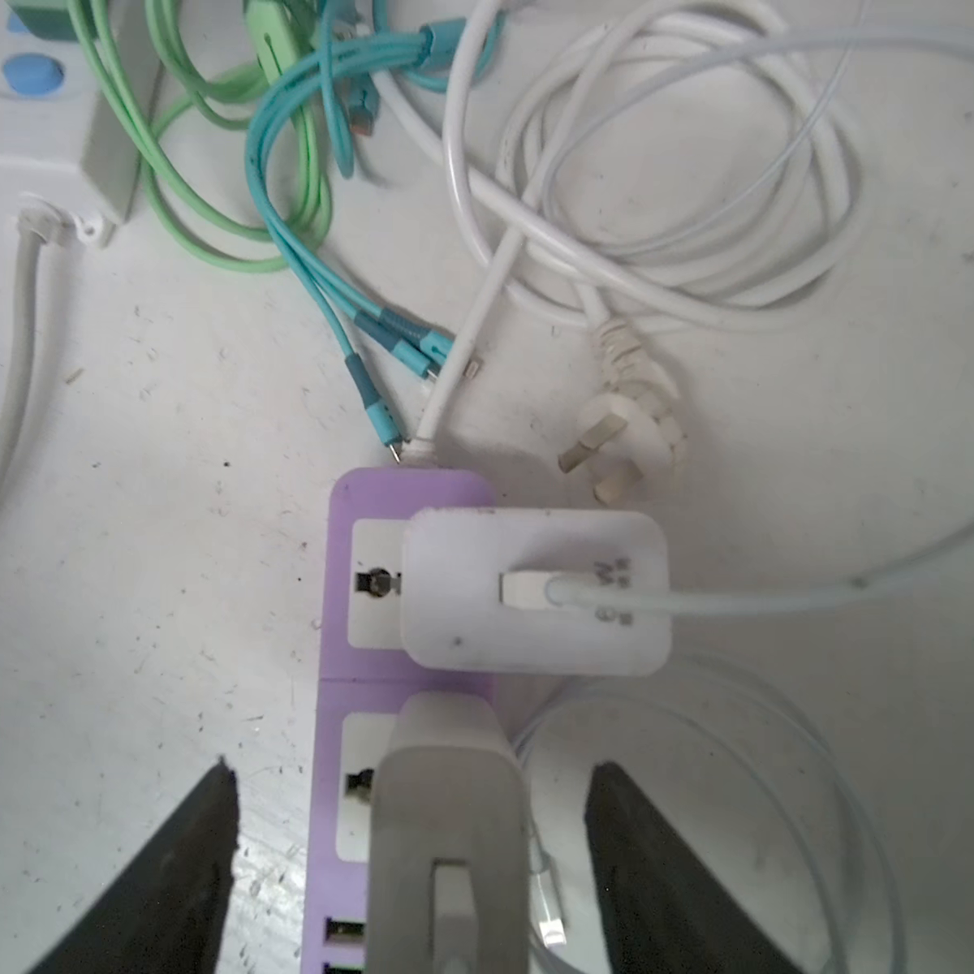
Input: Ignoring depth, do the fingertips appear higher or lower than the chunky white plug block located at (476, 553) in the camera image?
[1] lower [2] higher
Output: [1]
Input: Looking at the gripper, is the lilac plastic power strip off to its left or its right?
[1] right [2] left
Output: [2]
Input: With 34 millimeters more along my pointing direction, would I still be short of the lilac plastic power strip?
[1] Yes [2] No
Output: [1]
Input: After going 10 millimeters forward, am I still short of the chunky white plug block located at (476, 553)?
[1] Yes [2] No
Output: [1]
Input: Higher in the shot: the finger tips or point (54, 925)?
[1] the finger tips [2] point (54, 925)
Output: [1]
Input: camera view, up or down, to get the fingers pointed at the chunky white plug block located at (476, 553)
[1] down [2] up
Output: [2]
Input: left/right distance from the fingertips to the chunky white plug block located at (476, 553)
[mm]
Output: right 13 millimeters
